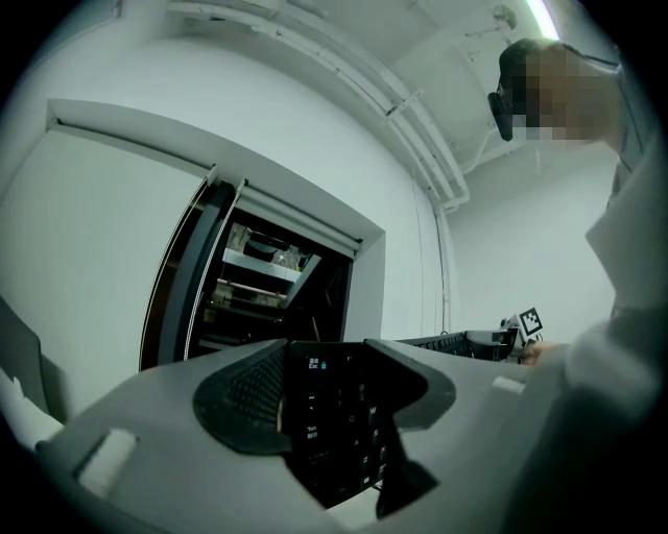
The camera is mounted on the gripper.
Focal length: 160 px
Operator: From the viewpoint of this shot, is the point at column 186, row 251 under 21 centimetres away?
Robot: no
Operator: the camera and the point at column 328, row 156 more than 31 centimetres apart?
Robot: yes
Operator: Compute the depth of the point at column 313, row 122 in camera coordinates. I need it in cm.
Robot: 71.6 centimetres, roughly.
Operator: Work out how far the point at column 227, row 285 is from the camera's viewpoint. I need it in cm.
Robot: Roughly 138.8 centimetres.
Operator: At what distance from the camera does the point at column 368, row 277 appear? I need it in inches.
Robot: I'd estimate 33.3 inches.
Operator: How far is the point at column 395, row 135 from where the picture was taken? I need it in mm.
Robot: It's about 1266 millimetres away.
